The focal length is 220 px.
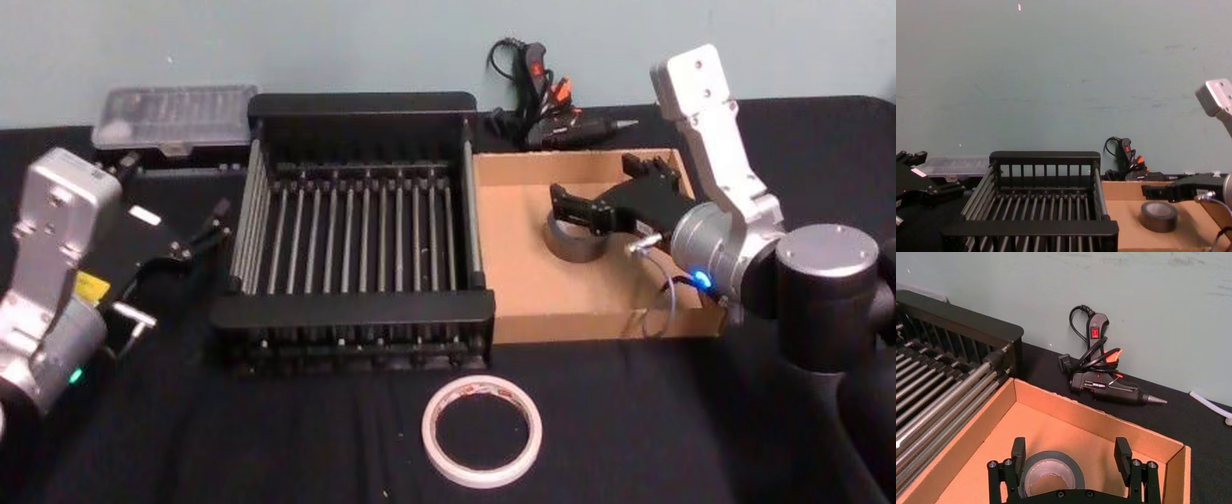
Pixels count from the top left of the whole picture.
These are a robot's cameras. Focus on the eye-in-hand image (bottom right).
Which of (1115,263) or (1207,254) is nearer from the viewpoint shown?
(1207,254)

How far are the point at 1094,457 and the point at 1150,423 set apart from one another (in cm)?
8.8

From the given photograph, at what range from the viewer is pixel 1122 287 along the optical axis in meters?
0.259

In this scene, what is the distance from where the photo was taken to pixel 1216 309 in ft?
0.761

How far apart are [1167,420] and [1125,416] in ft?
0.172

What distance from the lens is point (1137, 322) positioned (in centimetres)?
27.8

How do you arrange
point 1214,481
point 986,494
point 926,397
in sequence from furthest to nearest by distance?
point 926,397 > point 1214,481 > point 986,494

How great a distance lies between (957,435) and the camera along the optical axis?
0.203m

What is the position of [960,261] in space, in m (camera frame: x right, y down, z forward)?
(-0.161, -0.180, 0.339)

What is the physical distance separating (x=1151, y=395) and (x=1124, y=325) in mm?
104

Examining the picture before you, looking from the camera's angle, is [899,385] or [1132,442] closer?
[1132,442]

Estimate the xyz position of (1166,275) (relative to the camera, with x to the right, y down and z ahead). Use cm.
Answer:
(10.7, -10.8, 23.2)

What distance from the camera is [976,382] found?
22.0cm

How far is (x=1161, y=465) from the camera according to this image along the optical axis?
0.768ft

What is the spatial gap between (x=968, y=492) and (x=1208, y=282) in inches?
12.15

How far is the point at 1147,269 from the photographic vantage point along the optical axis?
0.236 m

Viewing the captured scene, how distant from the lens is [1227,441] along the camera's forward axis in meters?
0.260

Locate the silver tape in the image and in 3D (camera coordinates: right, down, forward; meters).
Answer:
[1048,476], at (-0.015, 0.097, 0.220)
